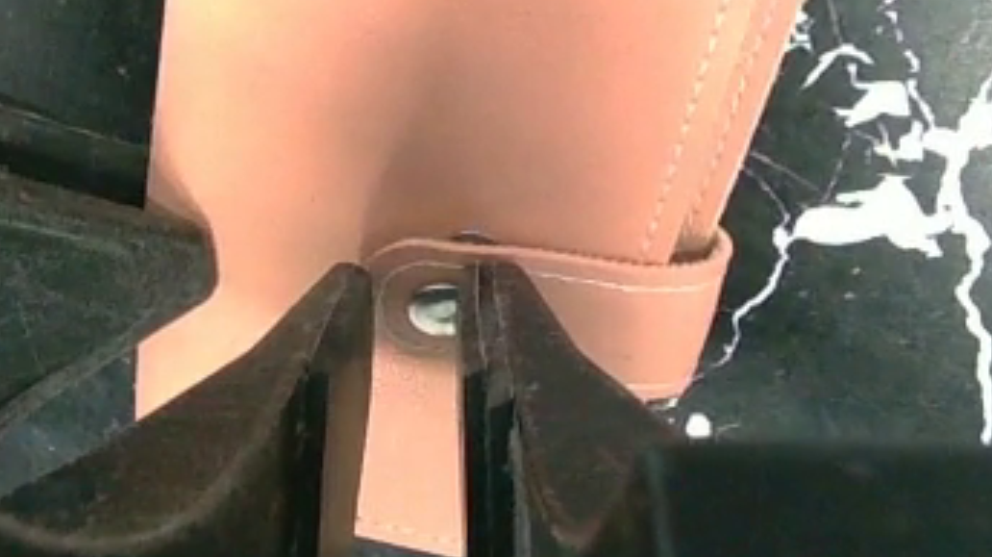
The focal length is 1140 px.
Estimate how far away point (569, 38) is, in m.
0.14
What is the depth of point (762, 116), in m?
0.15
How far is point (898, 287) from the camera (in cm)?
15.7
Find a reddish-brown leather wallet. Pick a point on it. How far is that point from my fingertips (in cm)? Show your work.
Where the fingertips would meet: pixel (413, 283), depth ≈ 14.9 cm
Reddish-brown leather wallet: pixel (445, 50), depth ≈ 13.9 cm
Ahead = object depth − fingertip depth = 13.9 − 14.9 = -1.0 cm
Right of the fingertips ≈ 0.4 cm
Down from the fingertips ≈ -2.9 cm
Straight-line distance = √(ahead² + right² + down²) = √((-1.0)² + 0.4² + (-2.9)²) = 3.1 cm
